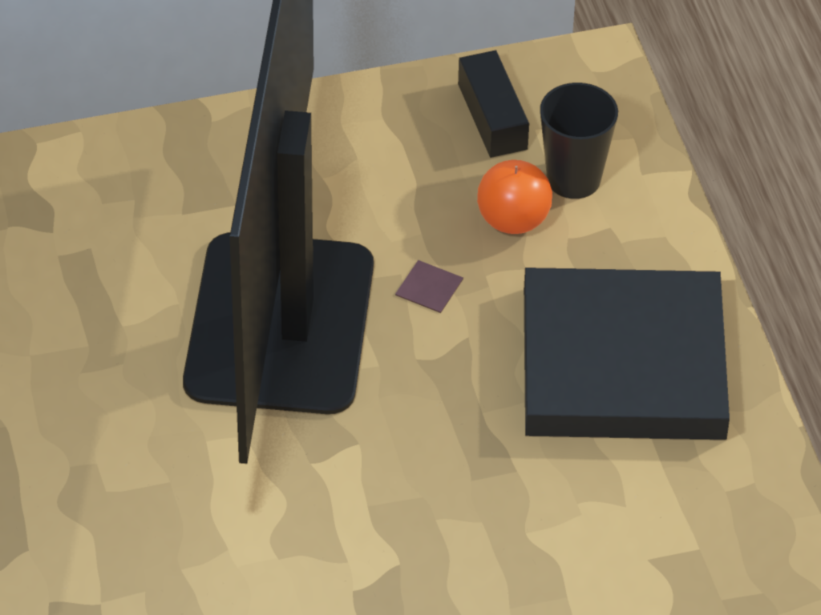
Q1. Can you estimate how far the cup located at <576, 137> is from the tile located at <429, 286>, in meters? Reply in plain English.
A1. Estimated: 0.21m.

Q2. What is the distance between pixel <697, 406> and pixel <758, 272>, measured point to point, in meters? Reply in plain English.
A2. roughly 1.00m

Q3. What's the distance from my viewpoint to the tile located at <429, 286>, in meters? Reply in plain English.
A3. The depth is 3.34m.

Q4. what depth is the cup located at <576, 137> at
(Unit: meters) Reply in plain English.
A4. Looks like 3.34m.

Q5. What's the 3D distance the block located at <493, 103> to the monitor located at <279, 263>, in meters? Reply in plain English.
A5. Somewhere around 0.37m.

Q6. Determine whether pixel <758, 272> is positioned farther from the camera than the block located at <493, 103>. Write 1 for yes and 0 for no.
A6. 1

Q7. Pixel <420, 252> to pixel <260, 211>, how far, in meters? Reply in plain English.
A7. Best guess: 0.41m.

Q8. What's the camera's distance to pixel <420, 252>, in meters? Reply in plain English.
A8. It's about 3.37m away.

